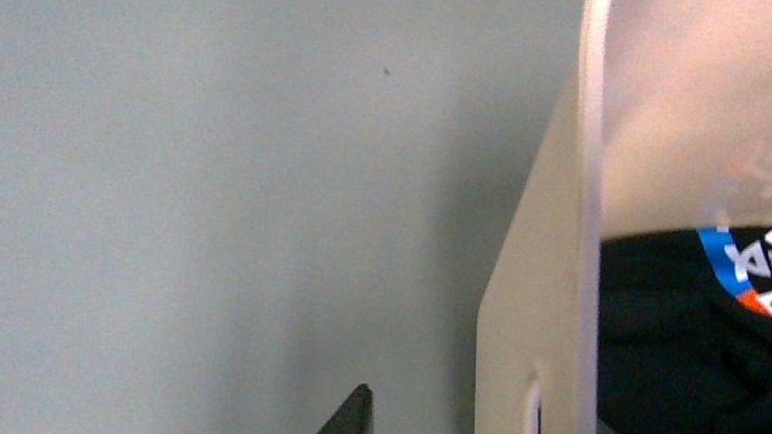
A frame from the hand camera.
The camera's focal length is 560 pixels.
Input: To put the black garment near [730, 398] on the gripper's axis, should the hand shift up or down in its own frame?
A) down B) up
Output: A
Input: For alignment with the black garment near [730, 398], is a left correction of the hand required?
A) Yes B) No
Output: B
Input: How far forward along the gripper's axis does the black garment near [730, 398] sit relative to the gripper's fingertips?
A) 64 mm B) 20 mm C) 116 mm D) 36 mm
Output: C
